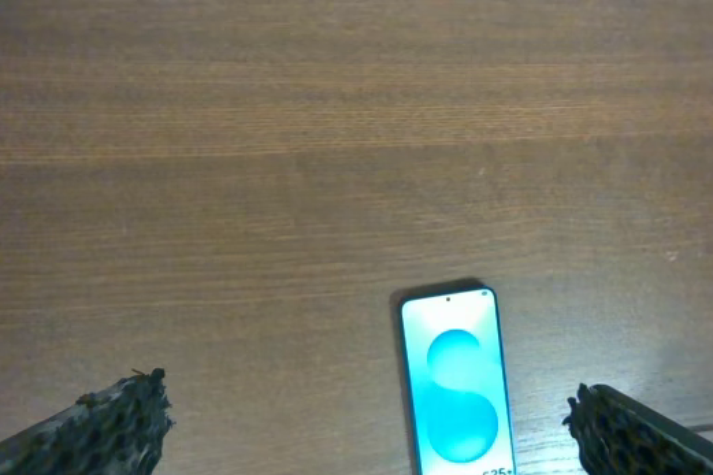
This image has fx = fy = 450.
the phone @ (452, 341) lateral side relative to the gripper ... Right.
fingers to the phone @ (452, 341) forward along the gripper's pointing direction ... 194 mm.
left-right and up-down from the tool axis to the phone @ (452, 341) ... Right: 55 mm, then down: 135 mm.
